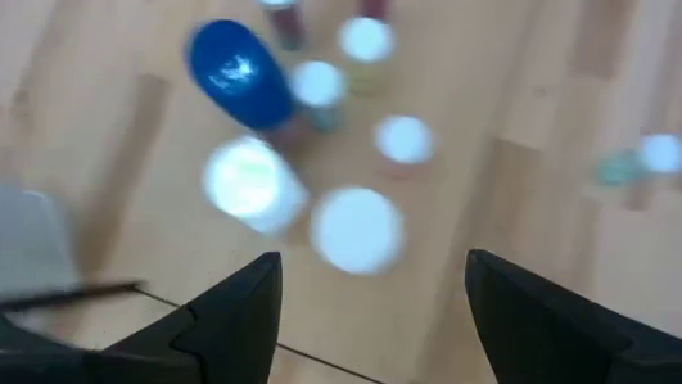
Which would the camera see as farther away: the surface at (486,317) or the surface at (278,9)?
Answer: surface at (278,9)
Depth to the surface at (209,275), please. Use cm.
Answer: 31.6
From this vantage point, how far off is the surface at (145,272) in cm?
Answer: 33.0
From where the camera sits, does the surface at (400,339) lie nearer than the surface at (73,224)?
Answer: yep
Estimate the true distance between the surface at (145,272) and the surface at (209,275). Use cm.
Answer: 5.8
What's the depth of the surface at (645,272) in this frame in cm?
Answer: 32.1
